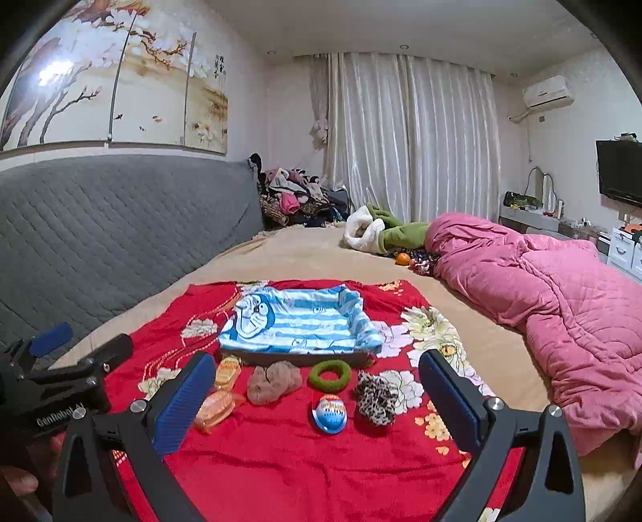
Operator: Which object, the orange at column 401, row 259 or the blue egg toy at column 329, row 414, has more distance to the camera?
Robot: orange
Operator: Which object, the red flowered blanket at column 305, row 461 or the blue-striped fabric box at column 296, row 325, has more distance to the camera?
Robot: blue-striped fabric box
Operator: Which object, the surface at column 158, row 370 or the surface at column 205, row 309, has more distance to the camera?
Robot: surface at column 205, row 309
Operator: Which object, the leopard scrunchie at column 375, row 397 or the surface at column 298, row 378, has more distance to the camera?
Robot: surface at column 298, row 378
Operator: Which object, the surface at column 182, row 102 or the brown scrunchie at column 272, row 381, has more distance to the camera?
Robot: surface at column 182, row 102
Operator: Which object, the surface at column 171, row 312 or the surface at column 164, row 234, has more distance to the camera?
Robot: surface at column 164, row 234
